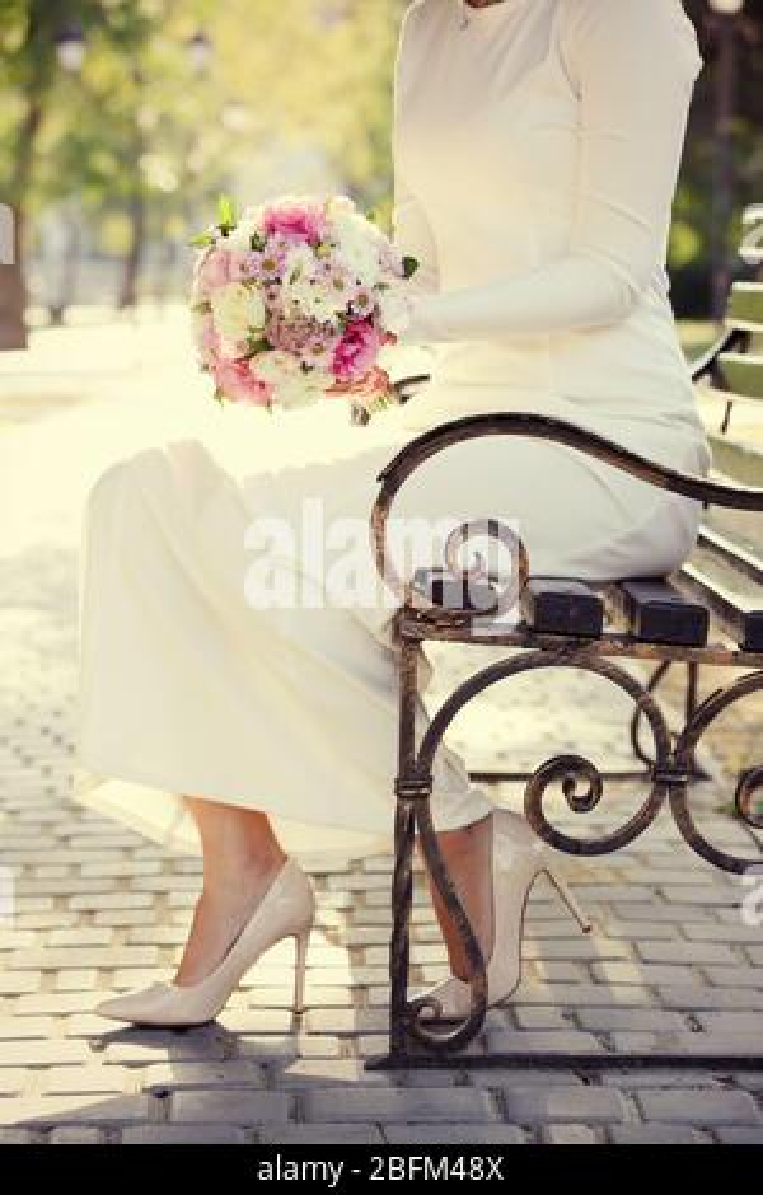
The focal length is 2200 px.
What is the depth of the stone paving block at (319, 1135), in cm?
361.9
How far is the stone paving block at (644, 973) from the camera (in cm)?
462.9
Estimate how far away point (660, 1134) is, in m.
3.666
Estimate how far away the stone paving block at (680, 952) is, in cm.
479.3
